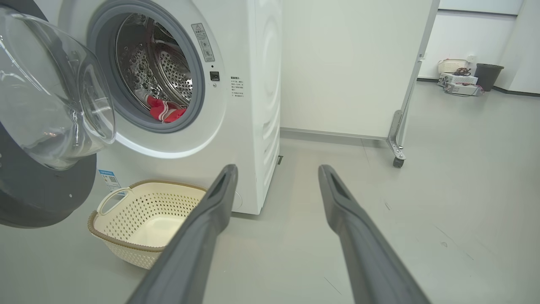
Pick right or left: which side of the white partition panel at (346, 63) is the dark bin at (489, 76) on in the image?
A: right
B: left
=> A
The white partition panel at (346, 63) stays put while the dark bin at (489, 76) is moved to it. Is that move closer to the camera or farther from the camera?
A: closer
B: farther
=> A
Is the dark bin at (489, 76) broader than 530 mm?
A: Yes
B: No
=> B
